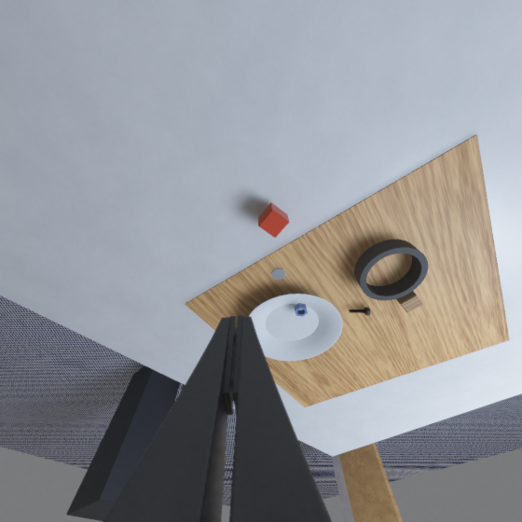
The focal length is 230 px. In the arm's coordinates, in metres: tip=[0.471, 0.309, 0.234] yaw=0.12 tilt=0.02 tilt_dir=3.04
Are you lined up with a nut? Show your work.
Nut: pixel (300, 311)
Spot straight below the gripper: (251, 188)
Gap right in the image ≈ 0.072 m
Gap up in the image ≈ -0.203 m
Image right, in the arm's axes = (cos(yaw), sin(yaw)) = (cos(0.12), sin(0.12)) = (0.993, 0.120)
Image up, in the arm's axes = (-sin(yaw), cos(yaw)) = (-0.120, 0.993)
Move = gap right × image right + gap up × image up = 0.072 × (0.993, 0.120) + (-0.203) × (-0.120, 0.993) = (0.096, -0.193) m
Goal = tip + move = (0.471, 0.309) + (0.096, -0.193) = (0.567, 0.116) m
Distance to move = √(0.096² + (-0.193)²) = 0.216 m
Lined up (within 0.02 m)? 0.216 ≥ 0.02, so no
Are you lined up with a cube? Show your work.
Cube: pixel (273, 220)
Spot straight below the gripper: (251, 188)
Gap right in the image ≈ 0.026 m
Gap up in the image ≈ -0.032 m
Image right, in the arm's axes = (cos(yaw), sin(yaw)) = (cos(0.12), sin(0.12)) = (0.993, 0.120)
Image up, in the arm's axes = (-sin(yaw), cos(yaw)) = (-0.120, 0.993)
Move = gap right × image right + gap up × image up = 0.026 × (0.993, 0.120) + (-0.032) × (-0.120, 0.993) = (0.030, -0.029) m
Goal = tip + move = (0.471, 0.309) + (0.030, -0.029) = (0.501, 0.280) m
Distance to move = √(0.030² + (-0.029)²) = 0.042 m
Lined up (within 0.02 m)? 0.042 ≥ 0.02, so no
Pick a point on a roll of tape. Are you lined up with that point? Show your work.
Roll of tape: pixel (399, 285)
Spot straight below the gripper: (251, 188)
Gap right in the image ≈ 0.221 m
Gap up in the image ≈ -0.153 m
Image right, in the arm's axes = (cos(yaw), sin(yaw)) = (cos(0.12), sin(0.12)) = (0.993, 0.120)
Image up, in the arm's axes = (-sin(yaw), cos(yaw)) = (-0.120, 0.993)
Move = gap right × image right + gap up × image up = 0.221 × (0.993, 0.120) + (-0.153) × (-0.120, 0.993) = (0.238, -0.125) m
Goal = tip + move = (0.471, 0.309) + (0.238, -0.125) = (0.709, 0.184) m
Distance to move = √(0.238² + (-0.125)²) = 0.269 m
Lined up (within 0.02 m)? 0.269 ≥ 0.02, so no
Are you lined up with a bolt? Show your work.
Bolt: pixel (364, 311)
Spot straight below the gripper: (251, 188)
Gap right in the image ≈ 0.181 m
Gap up in the image ≈ -0.207 m
Image right, in the arm's axes = (cos(yaw), sin(yaw)) = (cos(0.12), sin(0.12)) = (0.993, 0.120)
Image up, in the arm's axes = (-sin(yaw), cos(yaw)) = (-0.120, 0.993)
Move = gap right × image right + gap up × image up = 0.181 × (0.993, 0.120) + (-0.207) × (-0.120, 0.993) = (0.205, -0.184) m
Goal = tip + move = (0.471, 0.309) + (0.205, -0.184) = (0.676, 0.125) m
Distance to move = √(0.205² + (-0.184)²) = 0.275 m
Lined up (within 0.02 m)? 0.275 ≥ 0.02, so no
